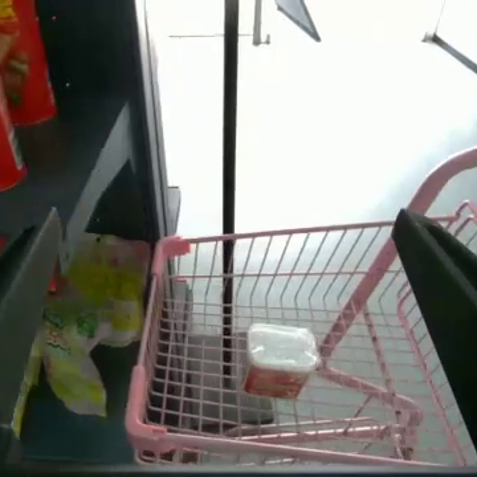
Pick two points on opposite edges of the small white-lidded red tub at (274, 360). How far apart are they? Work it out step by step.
Physical size ≈ 8.7 cm
Edges: (246, 359), (318, 363)
Size in the image = √((318 − 246)² + (363 − 359)²) = 72 px
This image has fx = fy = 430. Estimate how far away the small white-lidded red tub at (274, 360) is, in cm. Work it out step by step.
Depth = focal length × physical size / size in the image = 430 × 8.7 / 72 = 52.0 cm
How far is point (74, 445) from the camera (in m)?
0.623
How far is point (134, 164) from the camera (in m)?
0.595
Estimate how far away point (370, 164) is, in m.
2.304
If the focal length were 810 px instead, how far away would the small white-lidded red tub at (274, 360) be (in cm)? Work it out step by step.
Depth = focal length × physical size / size in the image = 810 × 8.7 / 72 = 97.9 cm
